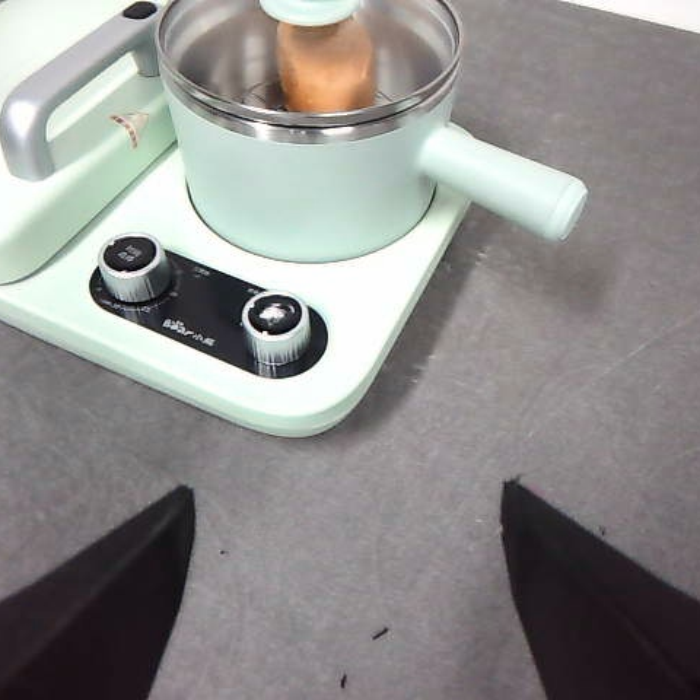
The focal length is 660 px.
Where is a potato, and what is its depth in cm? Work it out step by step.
Pixel: (323, 63)
Edges: (281, 69), (374, 63)
Apparent size = √((374 - 281)² + (69 - 63)²) = 93 px
Physical size ≈ 4.9 cm
Distance from the camera = focal length × physical size / apparent size = 660 × 4.9 / 93 = 34.8 cm
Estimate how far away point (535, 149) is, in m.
0.519
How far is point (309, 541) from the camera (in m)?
0.328
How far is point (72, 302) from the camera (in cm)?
34.3
